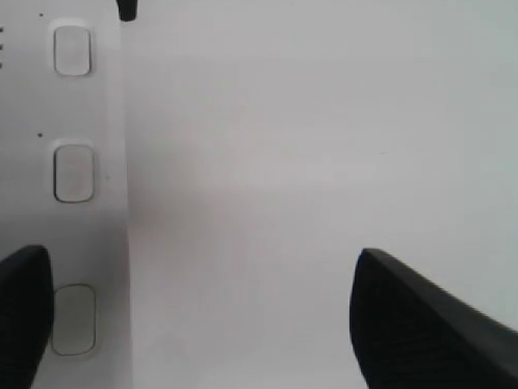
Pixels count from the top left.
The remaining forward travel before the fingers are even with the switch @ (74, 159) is 0.046 meters.
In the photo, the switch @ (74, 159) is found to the left of the gripper.
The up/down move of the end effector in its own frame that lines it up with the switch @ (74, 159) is 0.021 meters up.
